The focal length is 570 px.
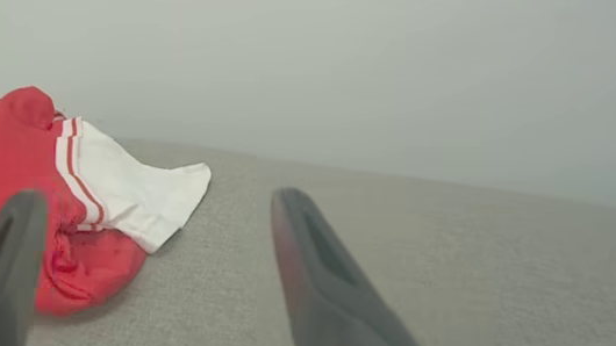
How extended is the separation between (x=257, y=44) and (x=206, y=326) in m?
0.452

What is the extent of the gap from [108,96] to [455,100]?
0.438 meters

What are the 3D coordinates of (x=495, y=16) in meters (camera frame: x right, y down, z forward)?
(0.192, -0.165, 0.652)

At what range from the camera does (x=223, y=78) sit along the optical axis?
2.345ft

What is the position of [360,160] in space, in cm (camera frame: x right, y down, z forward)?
(6.1, -1.5, 73.5)

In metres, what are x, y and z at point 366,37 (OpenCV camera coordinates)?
(0.063, -0.154, 0.675)

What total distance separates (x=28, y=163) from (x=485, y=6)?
499 mm

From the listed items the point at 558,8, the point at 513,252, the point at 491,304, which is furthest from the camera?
the point at 558,8

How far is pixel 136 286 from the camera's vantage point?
33.2 centimetres

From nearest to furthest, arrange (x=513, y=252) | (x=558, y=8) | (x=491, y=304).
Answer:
(x=491, y=304), (x=513, y=252), (x=558, y=8)

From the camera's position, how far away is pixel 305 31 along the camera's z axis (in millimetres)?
678

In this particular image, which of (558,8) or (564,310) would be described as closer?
(564,310)

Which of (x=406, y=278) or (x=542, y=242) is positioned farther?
(x=542, y=242)

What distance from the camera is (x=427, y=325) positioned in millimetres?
334

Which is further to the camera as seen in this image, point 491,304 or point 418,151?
point 418,151

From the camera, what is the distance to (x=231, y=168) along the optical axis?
506mm

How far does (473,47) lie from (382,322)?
0.631 metres

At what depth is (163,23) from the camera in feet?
2.274

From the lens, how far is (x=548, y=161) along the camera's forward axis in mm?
712

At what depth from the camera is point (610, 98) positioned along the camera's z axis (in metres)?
0.674

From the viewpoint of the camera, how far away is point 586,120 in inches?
27.08

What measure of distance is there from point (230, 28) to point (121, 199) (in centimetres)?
37.6

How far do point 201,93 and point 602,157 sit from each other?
463 mm
